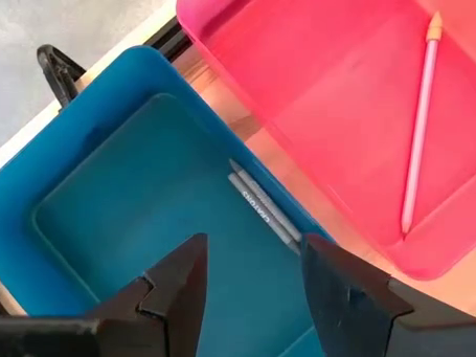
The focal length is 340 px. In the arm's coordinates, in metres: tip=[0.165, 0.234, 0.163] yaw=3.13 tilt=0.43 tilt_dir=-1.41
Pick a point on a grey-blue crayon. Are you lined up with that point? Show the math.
Grey-blue crayon: at (249, 195)
Spot straight below the gripper: (259, 229)
Offset right in the image ≈ -0.008 m
Offset up in the image ≈ 0.028 m
Image right, in the arm's axes = (cos(yaw), sin(yaw)) = (cos(3.13), sin(3.13)) = (-1.000, 0.012)
Image up, in the arm's axes = (-sin(yaw), cos(yaw)) = (-0.012, -1.000)
Move = offset right × image right + offset up × image up = -0.008 × (-1.000, 0.012) + 0.028 × (-0.012, -1.000) = (0.008, -0.028) m
New position = tip + move = (0.165, 0.234) + (0.008, -0.028) = (0.173, 0.206) m
Length of the move = √(0.008² + (-0.028)²) = 0.029 m
Lined up (within 0.02 m)? 0.029 ≥ 0.02, so no
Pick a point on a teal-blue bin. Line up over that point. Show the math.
Teal-blue bin: at (114, 186)
Spot straight below the gripper: (259, 229)
Offset right in the image ≈ -0.124 m
Offset up in the image ≈ 0.037 m
Image right, in the arm's axes = (cos(yaw), sin(yaw)) = (cos(3.13), sin(3.13)) = (-1.000, 0.012)
Image up, in the arm's axes = (-sin(yaw), cos(yaw)) = (-0.012, -1.000)
Move = offset right × image right + offset up × image up = -0.124 × (-1.000, 0.012) + 0.037 × (-0.012, -1.000) = (0.124, -0.038) m
New position = tip + move = (0.165, 0.234) + (0.124, -0.038) = (0.289, 0.196) m
Length of the move = √(0.124² + (-0.038)²) = 0.130 m
Lined up before the move (within 0.02 m)? 0.130 ≥ 0.02, so no
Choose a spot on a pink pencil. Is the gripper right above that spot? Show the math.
Pink pencil: at (434, 30)
Spot straight below the gripper: (259, 229)
Offset right in the image ≈ 0.146 m
Offset up in the image ≈ 0.163 m
Image right, in the arm's axes = (cos(yaw), sin(yaw)) = (cos(3.13), sin(3.13)) = (-1.000, 0.012)
Image up, in the arm's axes = (-sin(yaw), cos(yaw)) = (-0.012, -1.000)
Move = offset right × image right + offset up × image up = 0.146 × (-1.000, 0.012) + 0.163 × (-0.012, -1.000) = (-0.148, -0.161) m
New position = tip + move = (0.165, 0.234) + (-0.148, -0.161) = (0.017, 0.073) m
Length of the move = √((-0.148)² + (-0.161)²) = 0.219 m
Lined up (within 0.02 m)? 0.219 ≥ 0.02, so no
